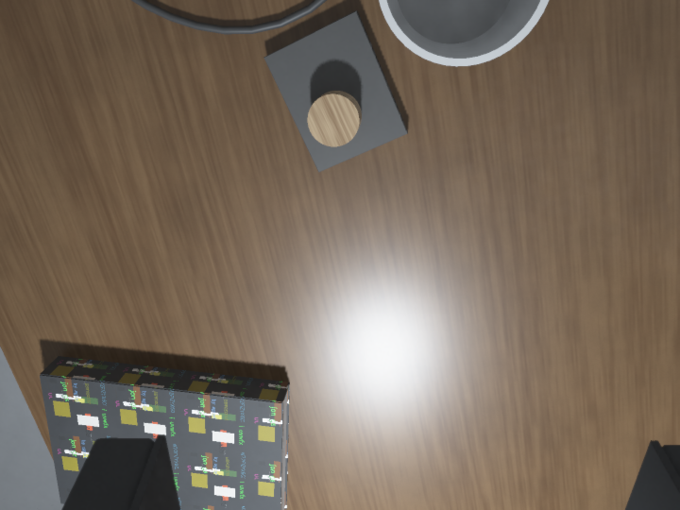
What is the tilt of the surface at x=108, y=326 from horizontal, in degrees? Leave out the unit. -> 0
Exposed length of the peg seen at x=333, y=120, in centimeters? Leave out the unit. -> 2.0
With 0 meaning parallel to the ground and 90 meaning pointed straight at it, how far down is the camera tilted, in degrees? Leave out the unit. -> 67
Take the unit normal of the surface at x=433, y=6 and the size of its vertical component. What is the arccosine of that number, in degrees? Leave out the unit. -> 0
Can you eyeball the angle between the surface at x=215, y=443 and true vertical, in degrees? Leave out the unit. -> 90
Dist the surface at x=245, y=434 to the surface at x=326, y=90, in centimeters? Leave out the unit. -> 30.1
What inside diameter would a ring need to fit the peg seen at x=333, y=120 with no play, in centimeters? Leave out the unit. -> 3.6
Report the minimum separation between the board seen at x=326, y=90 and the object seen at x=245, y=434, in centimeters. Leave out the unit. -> 19.7
